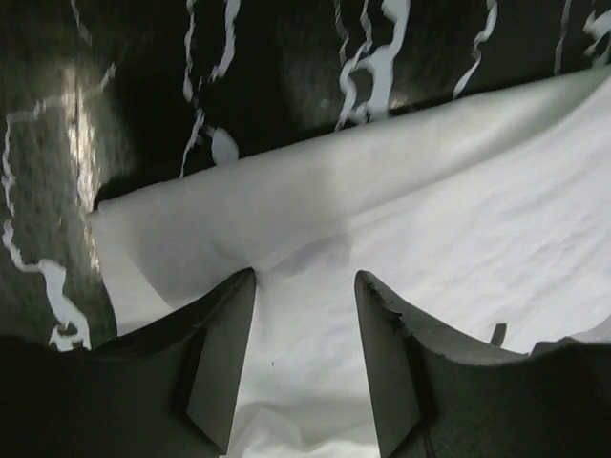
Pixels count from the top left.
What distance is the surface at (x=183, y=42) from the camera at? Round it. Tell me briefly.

Looks like 11 cm.

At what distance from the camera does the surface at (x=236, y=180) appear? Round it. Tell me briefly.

I'd say 13 cm.

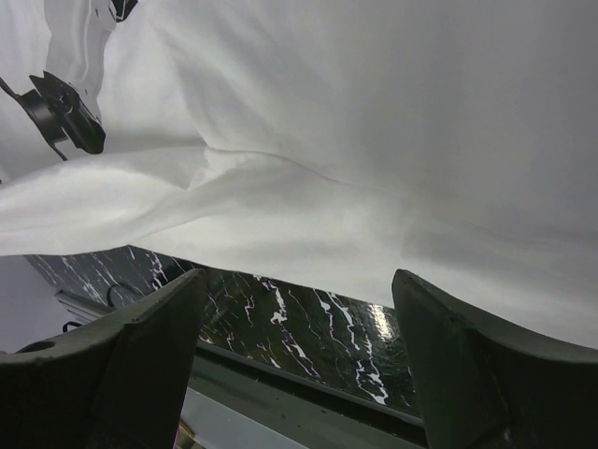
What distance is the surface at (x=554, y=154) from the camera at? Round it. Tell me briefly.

Looks like 11 cm.

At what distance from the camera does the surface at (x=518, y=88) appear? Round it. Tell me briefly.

I'd say 10 cm.

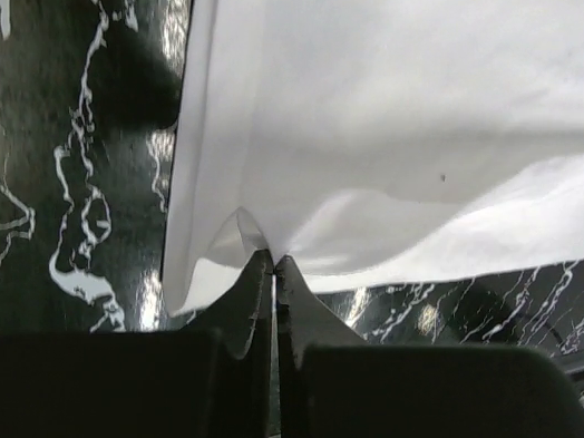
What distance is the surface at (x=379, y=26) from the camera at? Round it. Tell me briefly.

Looks like 18 cm.

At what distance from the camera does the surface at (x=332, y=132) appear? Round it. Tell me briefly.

I'd say 20 cm.

